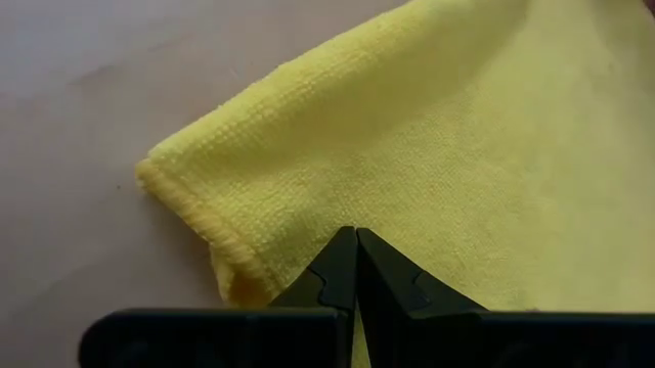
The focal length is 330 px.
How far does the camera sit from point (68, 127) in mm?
82

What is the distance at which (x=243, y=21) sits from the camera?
106mm

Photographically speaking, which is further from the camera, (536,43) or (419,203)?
(536,43)

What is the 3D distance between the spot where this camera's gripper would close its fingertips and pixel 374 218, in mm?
11

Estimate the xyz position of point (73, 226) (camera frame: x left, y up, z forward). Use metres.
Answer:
(0.062, -0.009, 0.079)

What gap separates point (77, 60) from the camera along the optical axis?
0.281ft

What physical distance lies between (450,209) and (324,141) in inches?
2.26

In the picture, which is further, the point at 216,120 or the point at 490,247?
the point at 490,247

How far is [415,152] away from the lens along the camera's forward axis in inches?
5.03

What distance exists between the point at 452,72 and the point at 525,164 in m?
0.06

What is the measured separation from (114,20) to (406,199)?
10.6 cm

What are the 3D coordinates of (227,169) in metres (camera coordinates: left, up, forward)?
(0.029, 0.005, 0.093)

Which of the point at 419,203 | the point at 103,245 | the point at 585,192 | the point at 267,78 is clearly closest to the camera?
the point at 103,245

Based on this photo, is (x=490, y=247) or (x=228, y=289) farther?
(x=490, y=247)

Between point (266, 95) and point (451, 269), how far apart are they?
90mm

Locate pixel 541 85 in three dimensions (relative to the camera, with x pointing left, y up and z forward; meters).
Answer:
(-0.107, 0.052, 0.166)

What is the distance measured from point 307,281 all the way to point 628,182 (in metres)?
0.20

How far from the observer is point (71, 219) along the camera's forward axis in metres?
0.08

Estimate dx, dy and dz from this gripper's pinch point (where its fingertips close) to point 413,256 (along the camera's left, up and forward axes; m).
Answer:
(-0.020, -0.006, 0.009)

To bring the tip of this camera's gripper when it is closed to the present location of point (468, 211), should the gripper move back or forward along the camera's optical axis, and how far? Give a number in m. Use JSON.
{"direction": "forward", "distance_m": 0.023}

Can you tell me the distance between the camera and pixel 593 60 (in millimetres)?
184

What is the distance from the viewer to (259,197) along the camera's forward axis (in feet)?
0.32

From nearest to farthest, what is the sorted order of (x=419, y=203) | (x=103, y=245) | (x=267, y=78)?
1. (x=103, y=245)
2. (x=267, y=78)
3. (x=419, y=203)

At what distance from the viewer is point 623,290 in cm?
16.0

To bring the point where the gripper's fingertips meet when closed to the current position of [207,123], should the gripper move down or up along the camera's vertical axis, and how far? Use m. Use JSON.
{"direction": "up", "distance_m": 0.037}

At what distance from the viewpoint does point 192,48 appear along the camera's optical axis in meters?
0.10
